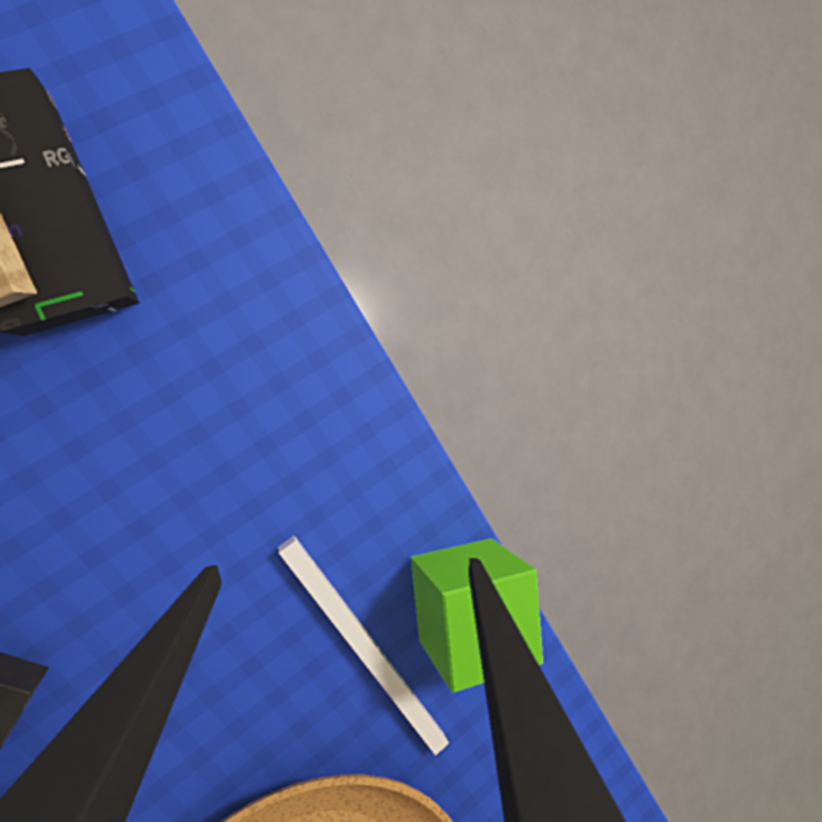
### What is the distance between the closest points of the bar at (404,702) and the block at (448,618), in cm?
1.9 cm

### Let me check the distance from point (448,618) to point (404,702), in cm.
7.7 cm

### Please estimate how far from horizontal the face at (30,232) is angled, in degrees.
0°

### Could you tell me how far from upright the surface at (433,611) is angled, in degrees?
0°

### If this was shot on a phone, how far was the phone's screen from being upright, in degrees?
72°

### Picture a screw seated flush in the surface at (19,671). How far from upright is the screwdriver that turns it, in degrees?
90°

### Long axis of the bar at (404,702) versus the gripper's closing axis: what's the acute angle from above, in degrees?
59°

